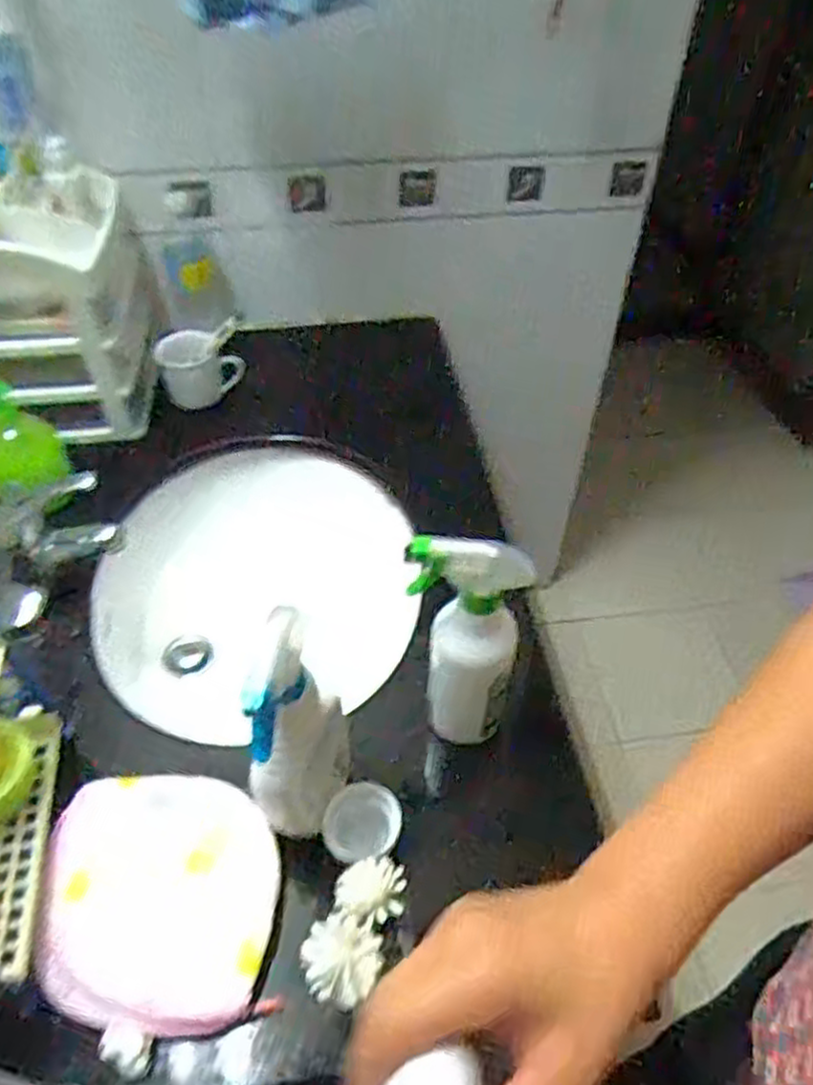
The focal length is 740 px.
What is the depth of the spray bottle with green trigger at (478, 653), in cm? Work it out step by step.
Edge pixels: (471, 539), (471, 745)
True size ~ 17.0 cm
Size in pixels = 745 - 539 = 206 px
Depth = focal length * true size / size in pixels = 740 * 17.0 / 206 = 61.1 cm
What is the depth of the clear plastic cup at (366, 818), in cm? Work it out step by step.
Edge pixels: (360, 781), (360, 861)
True size ~ 6.4 cm
Size in pixels = 861 - 781 = 80 px
Depth = focal length * true size / size in pixels = 740 * 6.4 / 80 = 59.2 cm
